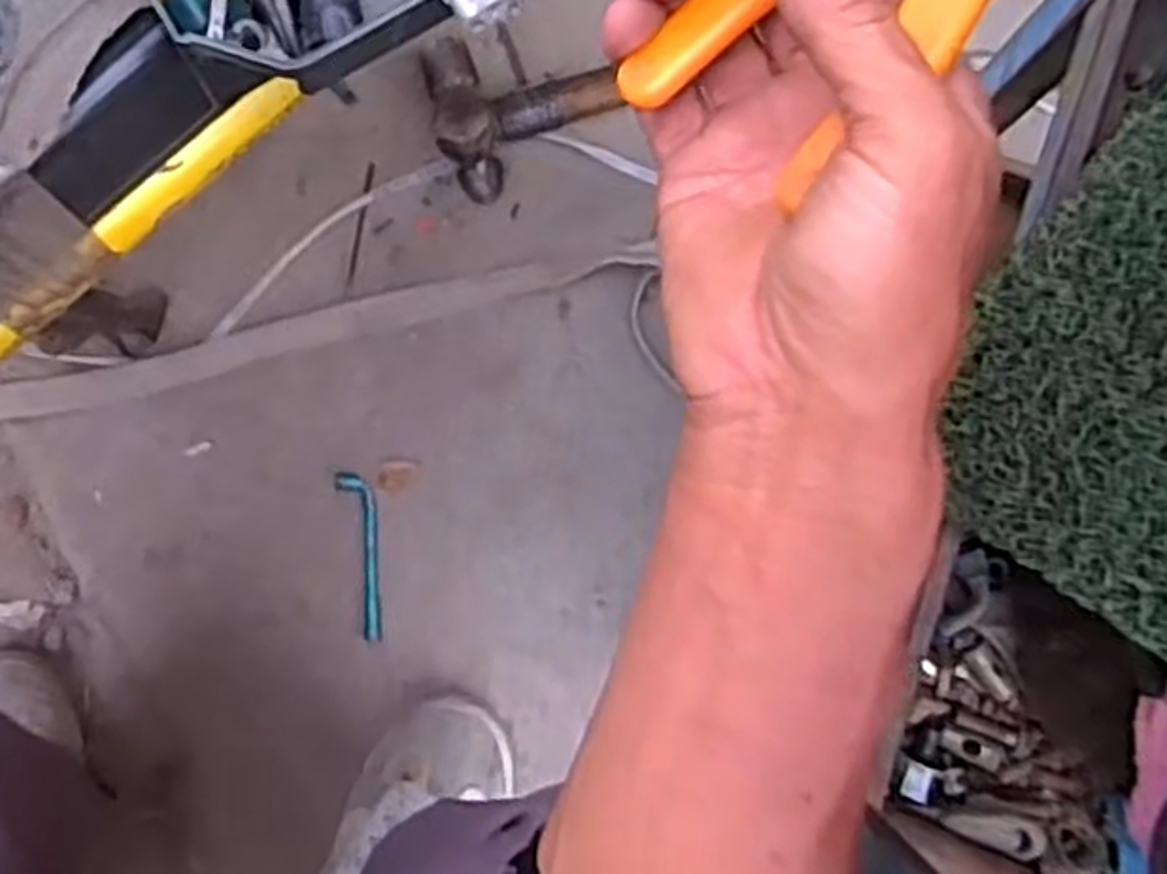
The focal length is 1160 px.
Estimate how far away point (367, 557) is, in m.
0.82
